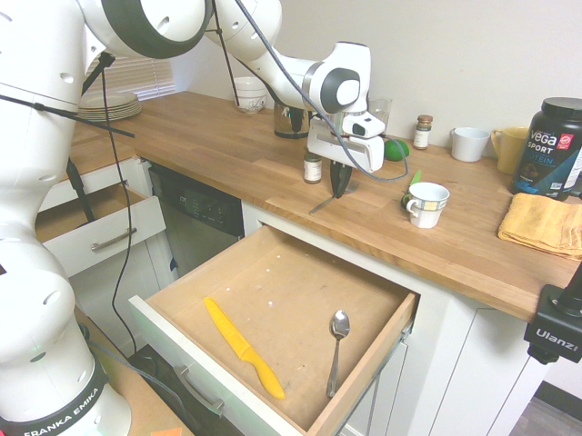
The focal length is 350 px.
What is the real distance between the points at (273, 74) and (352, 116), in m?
0.185
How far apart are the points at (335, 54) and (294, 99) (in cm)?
11.2
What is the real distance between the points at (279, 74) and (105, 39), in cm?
38.1
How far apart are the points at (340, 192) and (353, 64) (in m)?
0.297
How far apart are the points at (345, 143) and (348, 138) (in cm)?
1.8
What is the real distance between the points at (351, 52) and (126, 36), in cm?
45.8
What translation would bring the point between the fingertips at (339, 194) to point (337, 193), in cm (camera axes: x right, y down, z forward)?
-0.6, -0.4, -1.3
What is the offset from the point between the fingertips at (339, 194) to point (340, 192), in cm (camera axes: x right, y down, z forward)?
-0.1, -0.5, -2.1
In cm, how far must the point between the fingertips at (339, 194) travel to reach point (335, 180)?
4.3
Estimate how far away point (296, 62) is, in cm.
69.3
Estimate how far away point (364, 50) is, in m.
0.689
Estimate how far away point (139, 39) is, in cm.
33.6
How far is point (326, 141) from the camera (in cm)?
83.2
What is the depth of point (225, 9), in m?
0.436
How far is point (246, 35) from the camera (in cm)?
47.6
